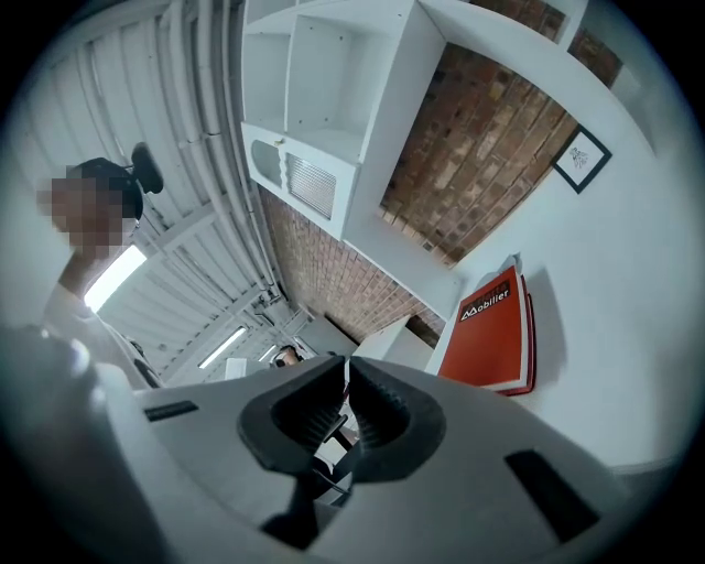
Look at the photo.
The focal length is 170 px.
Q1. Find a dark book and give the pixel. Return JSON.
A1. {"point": null}

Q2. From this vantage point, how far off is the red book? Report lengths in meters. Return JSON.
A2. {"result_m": 0.22}

